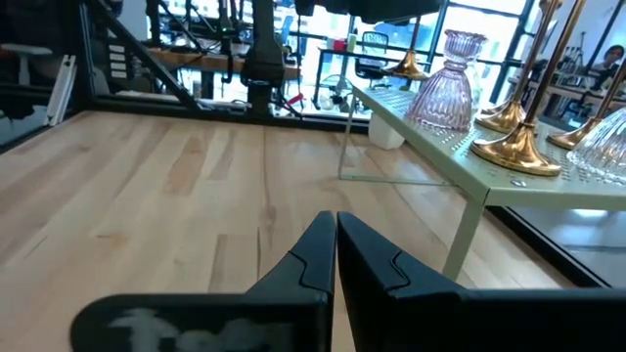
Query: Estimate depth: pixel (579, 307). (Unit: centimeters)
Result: Around 3.5 cm.
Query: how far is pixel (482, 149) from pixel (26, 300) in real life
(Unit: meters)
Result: I'd say 0.385 m.
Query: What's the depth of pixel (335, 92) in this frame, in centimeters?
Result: It's about 371.1 cm away.
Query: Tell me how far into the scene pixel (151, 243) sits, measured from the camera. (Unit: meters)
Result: About 0.329 m from the camera.
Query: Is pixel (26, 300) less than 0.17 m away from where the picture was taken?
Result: no
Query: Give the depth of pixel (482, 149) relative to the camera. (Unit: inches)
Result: I'd say 10.0 in.
